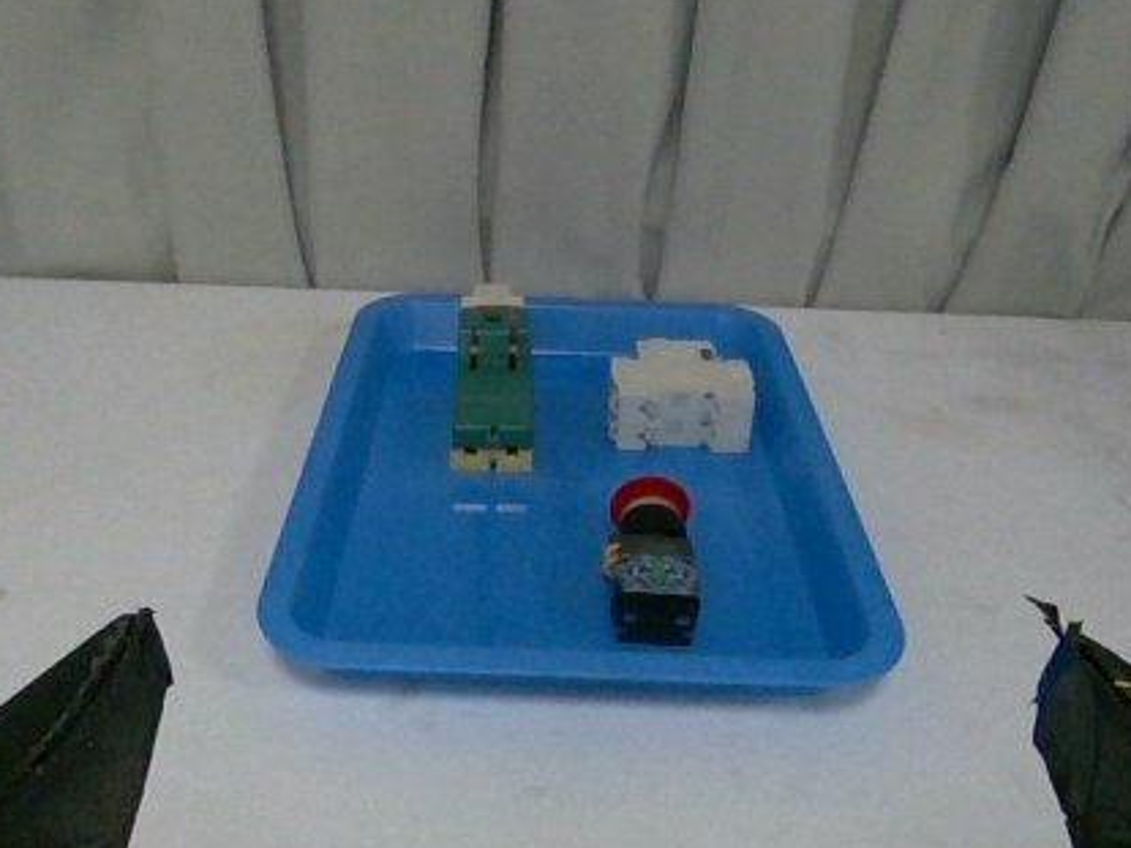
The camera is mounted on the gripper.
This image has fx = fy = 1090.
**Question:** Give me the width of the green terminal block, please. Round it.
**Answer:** Around 4 cm, I'd say.

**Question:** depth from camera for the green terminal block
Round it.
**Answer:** It's about 60 cm away.

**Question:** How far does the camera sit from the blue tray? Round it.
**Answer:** 50 cm.

